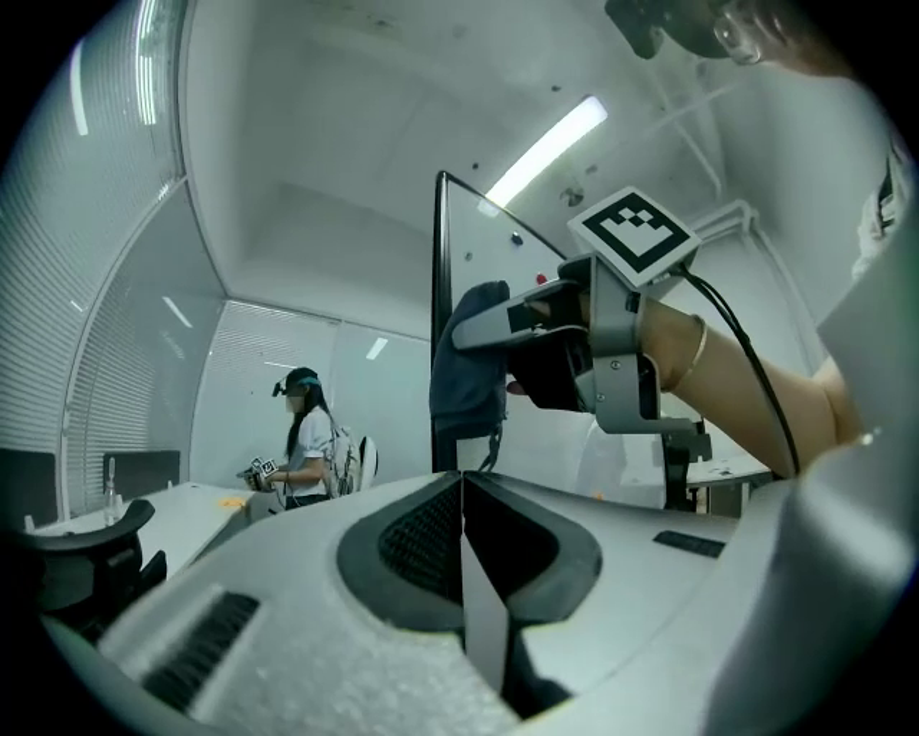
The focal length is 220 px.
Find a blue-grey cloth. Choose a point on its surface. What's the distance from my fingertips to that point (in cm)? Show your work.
Where the fingertips would meet: at (475, 468), depth ≈ 11.0 cm
Blue-grey cloth: at (467, 400), depth ≈ 16.3 cm
Ahead = object depth − fingertip depth = 16.3 − 11.0 = 5.3 cm
Right of the fingertips ≈ -0.3 cm
Down from the fingertips ≈ -3.0 cm
Total distance = √(ahead² + right² + down²) = √(5.3² + (-0.3)² + (-3.0)²) = 6.1 cm
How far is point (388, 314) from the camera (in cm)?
228.9
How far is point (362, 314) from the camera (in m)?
2.125
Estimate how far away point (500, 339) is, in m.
0.157
